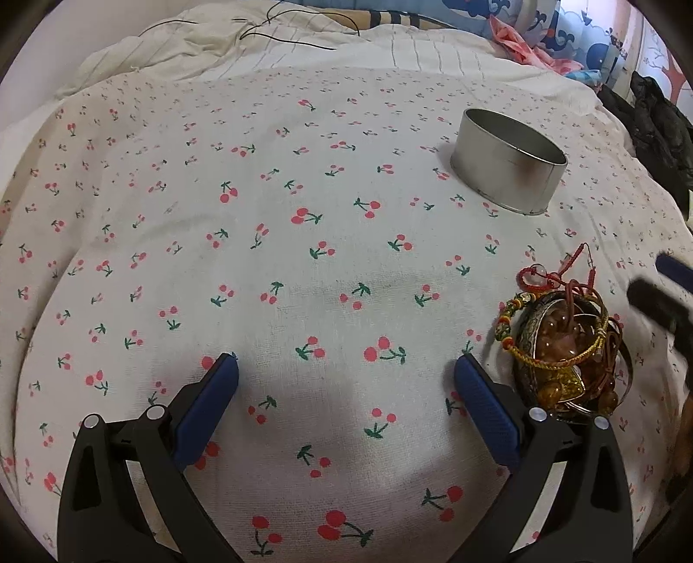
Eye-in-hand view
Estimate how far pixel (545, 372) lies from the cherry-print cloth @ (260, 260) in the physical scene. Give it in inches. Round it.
6
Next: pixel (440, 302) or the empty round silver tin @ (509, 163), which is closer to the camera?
pixel (440, 302)
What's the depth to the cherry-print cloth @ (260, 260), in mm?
135
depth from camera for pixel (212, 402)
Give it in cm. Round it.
8
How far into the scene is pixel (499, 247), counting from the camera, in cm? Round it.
14
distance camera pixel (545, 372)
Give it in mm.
86
